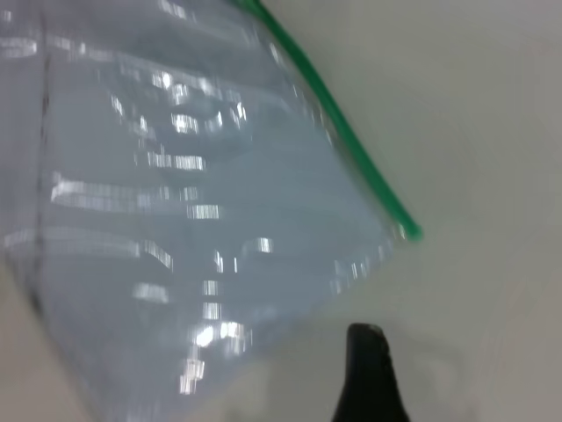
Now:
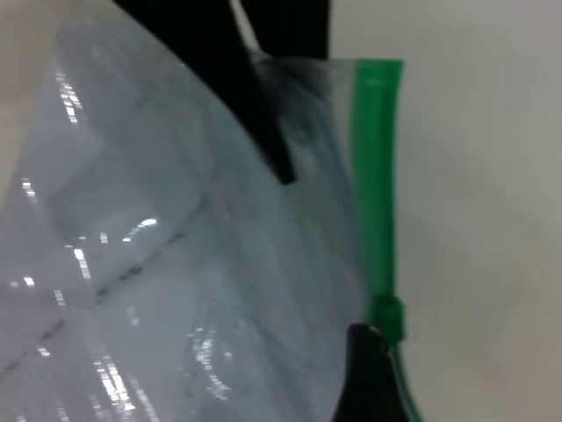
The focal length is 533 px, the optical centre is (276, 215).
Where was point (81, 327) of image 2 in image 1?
out of view
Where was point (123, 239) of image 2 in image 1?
out of view
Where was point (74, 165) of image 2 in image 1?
out of view
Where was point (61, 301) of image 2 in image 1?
out of view
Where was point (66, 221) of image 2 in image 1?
out of view
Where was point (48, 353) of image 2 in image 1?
out of view
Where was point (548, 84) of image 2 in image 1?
out of view
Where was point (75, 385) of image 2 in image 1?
out of view
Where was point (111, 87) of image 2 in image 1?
out of view
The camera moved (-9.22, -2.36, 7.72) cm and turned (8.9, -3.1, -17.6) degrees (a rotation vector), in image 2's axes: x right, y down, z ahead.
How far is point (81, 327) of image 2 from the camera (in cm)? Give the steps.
Same point in image 1: out of view, so can't triangulate
Depth ≈ 27.2 cm
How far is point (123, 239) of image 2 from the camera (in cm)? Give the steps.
Same point in image 1: out of view, so can't triangulate
Depth ≈ 29.3 cm
